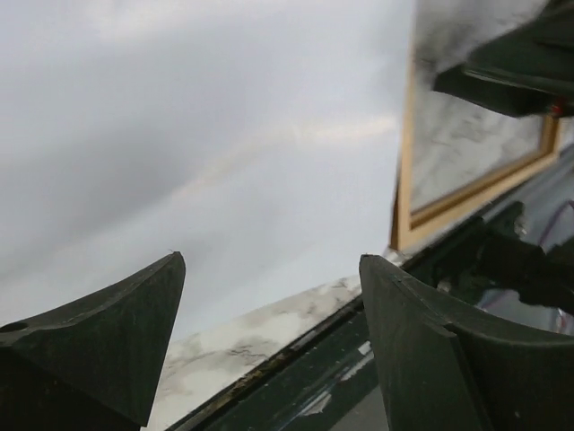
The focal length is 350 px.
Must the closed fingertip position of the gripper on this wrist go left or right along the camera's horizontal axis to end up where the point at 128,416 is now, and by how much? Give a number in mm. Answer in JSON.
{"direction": "left", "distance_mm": 37}

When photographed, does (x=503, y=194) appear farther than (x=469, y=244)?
Yes

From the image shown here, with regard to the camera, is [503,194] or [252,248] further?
[503,194]

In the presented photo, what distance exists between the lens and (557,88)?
202 millimetres

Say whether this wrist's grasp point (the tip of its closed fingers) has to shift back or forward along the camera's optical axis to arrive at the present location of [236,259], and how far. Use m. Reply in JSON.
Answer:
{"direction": "forward", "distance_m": 0.105}

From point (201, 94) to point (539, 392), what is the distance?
0.20 metres

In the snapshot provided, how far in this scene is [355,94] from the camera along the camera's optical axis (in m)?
0.27

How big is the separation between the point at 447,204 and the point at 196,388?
0.31 metres

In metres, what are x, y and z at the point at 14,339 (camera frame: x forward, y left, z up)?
(0.062, 0.049, -0.021)

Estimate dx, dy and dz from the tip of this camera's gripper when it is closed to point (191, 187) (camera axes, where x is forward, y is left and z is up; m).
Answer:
(0.069, 0.055, 0.039)

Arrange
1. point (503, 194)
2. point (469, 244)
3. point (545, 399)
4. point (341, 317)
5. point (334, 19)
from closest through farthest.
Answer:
point (545, 399) < point (334, 19) < point (341, 317) < point (469, 244) < point (503, 194)

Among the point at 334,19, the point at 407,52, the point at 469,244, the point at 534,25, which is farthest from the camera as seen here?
the point at 469,244

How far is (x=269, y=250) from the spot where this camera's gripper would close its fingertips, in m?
0.12

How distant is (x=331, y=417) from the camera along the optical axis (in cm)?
38.0

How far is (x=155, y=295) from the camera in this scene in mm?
114

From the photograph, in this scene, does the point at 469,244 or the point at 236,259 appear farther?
the point at 469,244

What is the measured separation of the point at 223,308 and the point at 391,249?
0.18 meters

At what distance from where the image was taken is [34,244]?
17.9 cm

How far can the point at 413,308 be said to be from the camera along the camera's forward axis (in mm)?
91

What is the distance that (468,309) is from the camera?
8.8cm

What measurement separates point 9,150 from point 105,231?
59 mm

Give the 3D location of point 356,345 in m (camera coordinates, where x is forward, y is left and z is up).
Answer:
(0.373, -0.072, -0.134)

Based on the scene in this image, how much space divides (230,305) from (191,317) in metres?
0.03

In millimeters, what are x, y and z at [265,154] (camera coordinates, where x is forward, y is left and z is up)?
(242, 17, 45)

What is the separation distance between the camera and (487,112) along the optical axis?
0.39 metres

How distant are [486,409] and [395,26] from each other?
287mm

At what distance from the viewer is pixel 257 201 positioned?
249mm
